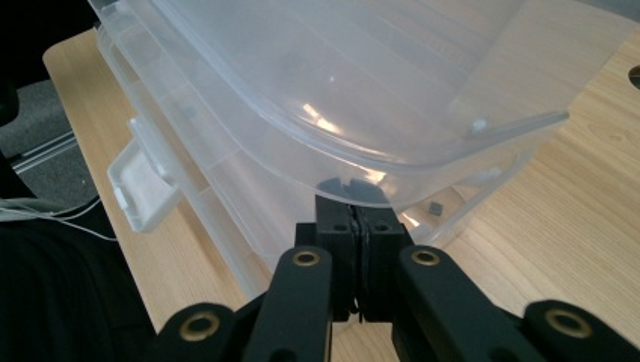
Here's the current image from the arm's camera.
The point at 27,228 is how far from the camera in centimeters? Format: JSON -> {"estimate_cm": 31.6}
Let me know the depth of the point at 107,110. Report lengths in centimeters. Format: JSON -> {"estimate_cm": 38.3}
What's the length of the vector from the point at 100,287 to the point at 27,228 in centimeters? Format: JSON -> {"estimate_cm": 10.4}
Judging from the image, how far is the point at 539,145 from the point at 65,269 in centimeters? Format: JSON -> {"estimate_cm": 44.1}
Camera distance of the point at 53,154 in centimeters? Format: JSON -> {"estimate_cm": 120.7}
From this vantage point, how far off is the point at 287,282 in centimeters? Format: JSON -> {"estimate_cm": 6.1}
